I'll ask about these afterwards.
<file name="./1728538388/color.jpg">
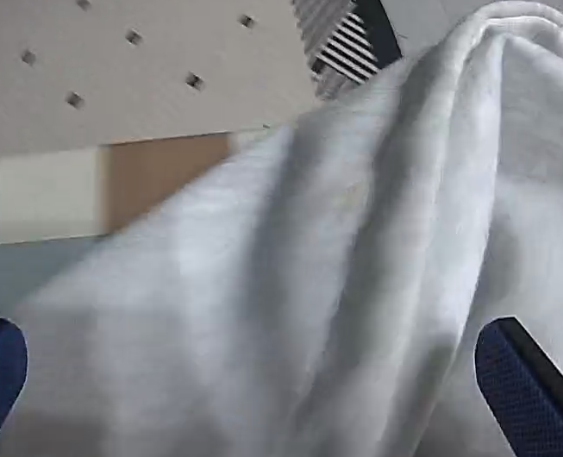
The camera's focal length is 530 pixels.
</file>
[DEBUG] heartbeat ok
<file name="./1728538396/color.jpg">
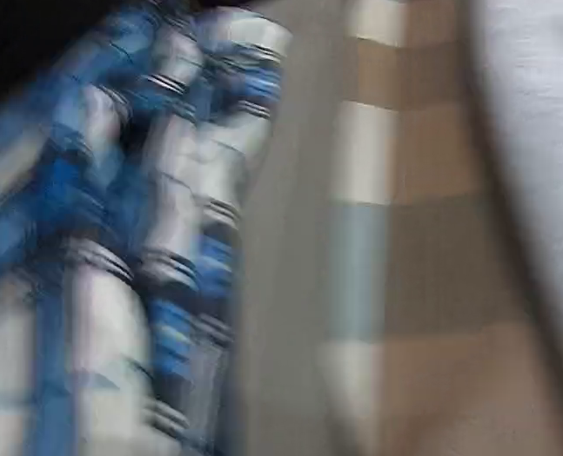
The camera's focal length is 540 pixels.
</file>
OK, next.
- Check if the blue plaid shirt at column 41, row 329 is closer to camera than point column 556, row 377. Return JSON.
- {"estimate": false}
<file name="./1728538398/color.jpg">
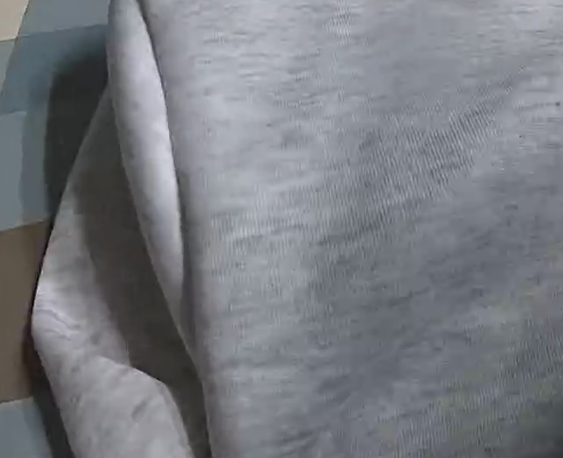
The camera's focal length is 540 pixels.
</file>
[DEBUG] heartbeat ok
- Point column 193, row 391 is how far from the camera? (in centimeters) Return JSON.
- {"estimate_cm": 12.7}
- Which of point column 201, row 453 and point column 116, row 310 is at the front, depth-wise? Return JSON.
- {"estimate": "point column 201, row 453"}
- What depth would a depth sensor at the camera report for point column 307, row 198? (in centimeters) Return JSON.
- {"estimate_cm": 12.5}
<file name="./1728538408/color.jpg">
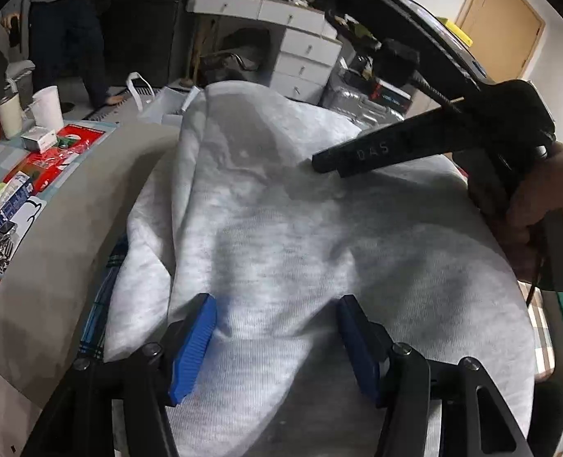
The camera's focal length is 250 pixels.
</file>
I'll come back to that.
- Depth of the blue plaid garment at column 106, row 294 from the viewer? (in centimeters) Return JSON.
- {"estimate_cm": 13.7}
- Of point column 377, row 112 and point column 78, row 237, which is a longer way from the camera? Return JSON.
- {"estimate": "point column 377, row 112"}
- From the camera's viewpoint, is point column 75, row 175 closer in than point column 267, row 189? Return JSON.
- {"estimate": false}
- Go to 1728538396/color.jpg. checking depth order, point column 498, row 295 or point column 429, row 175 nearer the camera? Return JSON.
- {"estimate": "point column 498, row 295"}
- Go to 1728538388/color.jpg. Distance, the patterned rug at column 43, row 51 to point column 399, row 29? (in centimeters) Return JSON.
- {"estimate_cm": 57.4}
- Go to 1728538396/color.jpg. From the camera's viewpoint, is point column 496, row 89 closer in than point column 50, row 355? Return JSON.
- {"estimate": false}
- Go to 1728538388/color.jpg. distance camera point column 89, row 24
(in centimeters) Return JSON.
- {"estimate_cm": 78.5}
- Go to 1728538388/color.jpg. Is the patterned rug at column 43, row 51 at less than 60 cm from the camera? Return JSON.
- {"estimate": false}
